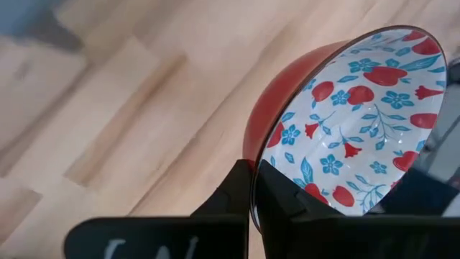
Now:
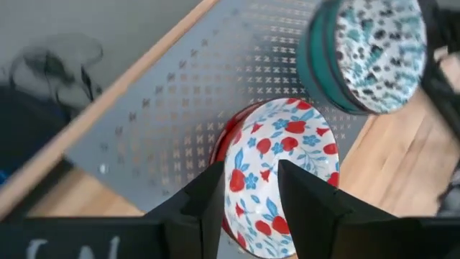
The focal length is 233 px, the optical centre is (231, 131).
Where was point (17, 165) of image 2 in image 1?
out of view
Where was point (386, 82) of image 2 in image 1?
out of view
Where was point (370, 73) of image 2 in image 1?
out of view
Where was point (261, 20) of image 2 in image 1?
out of view
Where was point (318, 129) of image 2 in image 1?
moved
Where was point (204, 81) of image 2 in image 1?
out of view
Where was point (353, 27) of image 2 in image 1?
out of view
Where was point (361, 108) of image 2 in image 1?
out of view
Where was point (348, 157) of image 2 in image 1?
out of view
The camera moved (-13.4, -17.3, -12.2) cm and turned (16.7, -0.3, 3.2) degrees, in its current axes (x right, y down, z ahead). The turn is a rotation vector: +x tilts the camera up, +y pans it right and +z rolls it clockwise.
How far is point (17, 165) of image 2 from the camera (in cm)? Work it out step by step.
In image 1: out of view, so can't triangulate
Estimated depth ~ 54.2 cm
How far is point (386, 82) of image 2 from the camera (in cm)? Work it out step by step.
In image 1: out of view, so can't triangulate
Estimated depth ~ 23.5 cm
